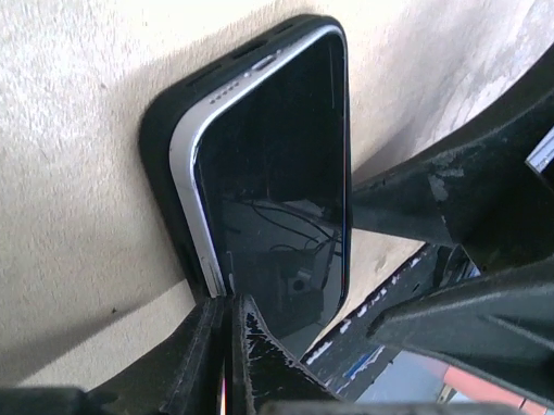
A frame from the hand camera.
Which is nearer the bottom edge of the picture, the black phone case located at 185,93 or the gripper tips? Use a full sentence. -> The gripper tips are nearer the bottom of the picture than the black phone case located at 185,93.
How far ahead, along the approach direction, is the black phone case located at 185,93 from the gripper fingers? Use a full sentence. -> The remaining forward travel before the fingers are even with the black phone case located at 185,93 is 2.0 cm.
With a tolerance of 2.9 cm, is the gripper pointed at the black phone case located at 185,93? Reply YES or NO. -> NO
